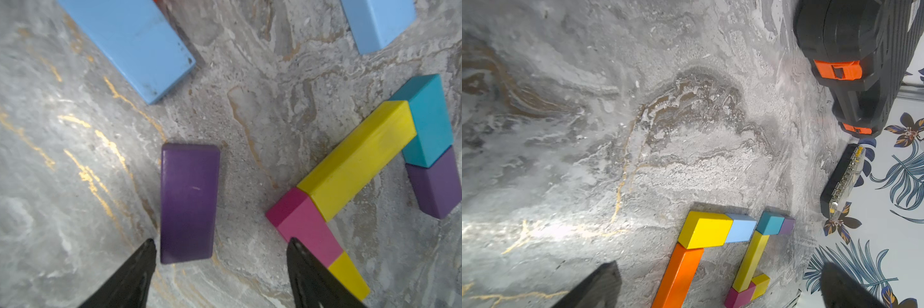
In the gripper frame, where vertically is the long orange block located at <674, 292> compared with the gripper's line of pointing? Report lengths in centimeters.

11.4 cm down

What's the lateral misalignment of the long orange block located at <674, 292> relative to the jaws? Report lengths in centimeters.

4.4 cm to the left

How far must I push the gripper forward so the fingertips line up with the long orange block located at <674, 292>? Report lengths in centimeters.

approx. 6.6 cm

